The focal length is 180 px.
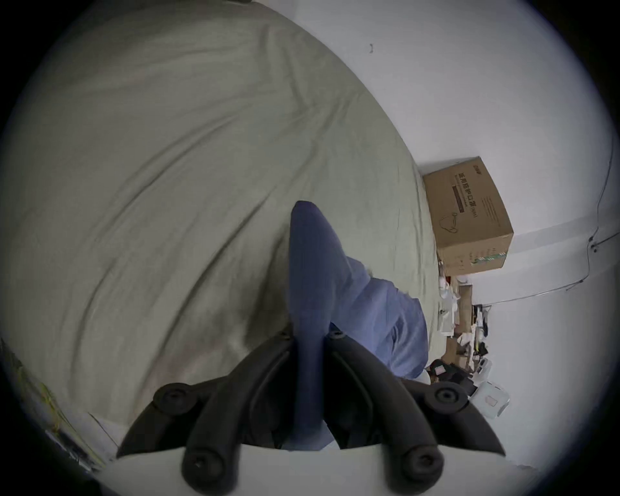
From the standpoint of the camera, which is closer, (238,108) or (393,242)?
(238,108)

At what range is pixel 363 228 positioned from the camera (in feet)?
0.906

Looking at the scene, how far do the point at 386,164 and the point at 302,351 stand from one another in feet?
1.675

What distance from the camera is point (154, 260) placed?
0.296ft

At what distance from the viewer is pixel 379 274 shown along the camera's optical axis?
29.1 cm

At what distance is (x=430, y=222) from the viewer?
2.857ft

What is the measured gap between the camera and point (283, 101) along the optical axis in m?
0.201

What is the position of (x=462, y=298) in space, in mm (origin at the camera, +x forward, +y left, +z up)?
(1388, -1527, -496)

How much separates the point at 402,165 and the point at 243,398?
782 millimetres

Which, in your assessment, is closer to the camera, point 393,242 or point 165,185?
point 165,185

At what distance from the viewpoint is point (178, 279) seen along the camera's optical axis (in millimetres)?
100

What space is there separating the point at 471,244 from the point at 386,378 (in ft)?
3.596

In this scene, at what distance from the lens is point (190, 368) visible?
90mm

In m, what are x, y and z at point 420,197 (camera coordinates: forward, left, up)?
(0.758, -0.528, 0.244)

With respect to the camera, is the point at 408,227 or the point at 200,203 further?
the point at 408,227

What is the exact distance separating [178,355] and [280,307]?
0.300ft

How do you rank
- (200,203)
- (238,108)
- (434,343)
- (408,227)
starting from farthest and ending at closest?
(434,343) → (408,227) → (238,108) → (200,203)

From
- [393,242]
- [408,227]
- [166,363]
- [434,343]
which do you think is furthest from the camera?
[434,343]

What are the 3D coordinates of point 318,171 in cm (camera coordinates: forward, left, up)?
(22.4, -1.1, 9.9)

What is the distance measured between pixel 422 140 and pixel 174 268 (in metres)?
1.295

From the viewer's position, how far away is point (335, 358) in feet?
0.238

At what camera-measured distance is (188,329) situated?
97 millimetres

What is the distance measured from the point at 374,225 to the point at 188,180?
0.282 m
